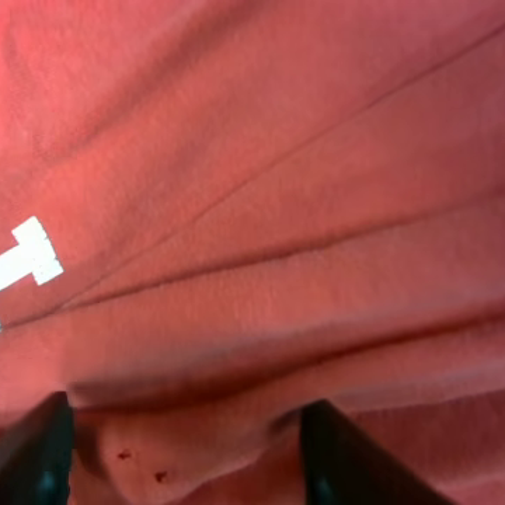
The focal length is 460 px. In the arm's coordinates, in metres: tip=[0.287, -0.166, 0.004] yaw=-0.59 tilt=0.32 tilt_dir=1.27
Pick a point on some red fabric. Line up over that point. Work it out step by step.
Red fabric: pixel (324, 177)
Where the gripper would land: (189, 398)
Error right in the picture ~ 0.028 m
Error up in the picture ~ 0.049 m
Picture right, in the arm's axes = (cos(yaw), sin(yaw)) = (cos(-0.59), sin(-0.59)) = (0.831, -0.556)
Picture up, in the arm's axes = (-sin(yaw), cos(yaw)) = (0.556, 0.831)
Move = error right * picture right + error up * picture up = 0.028 * (0.831, -0.556) + 0.049 * (0.556, 0.831) = (0.051, 0.025) m
Target = tip + move = (0.287, -0.166) + (0.051, 0.025) = (0.338, -0.141) m
Distance to move = sqrt(0.051**2 + 0.025**2) = 0.057 m
Already lined up (within 0.02 m)? 0.057 >= 0.02, so no
